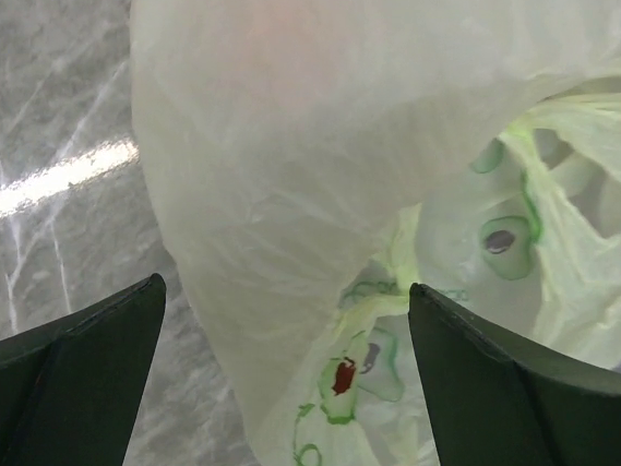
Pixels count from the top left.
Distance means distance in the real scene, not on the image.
Between the point at 183,342 and the point at 237,420, the distance is 2.7 inches.
The scene depth at the point at 183,342 is 10.9 inches.
The point at 99,377 is at a depth of 4.0 inches.
The distance between the camera and the point at 98,461 comes out to 4.0 inches.
The straight-line distance between the point at 99,377 and the point at 98,461 is 0.8 inches.
The point at 548,246 lies at roughly 10.6 inches from the camera.
The z-distance from the camera to the point at 124,377 is 4.6 inches.
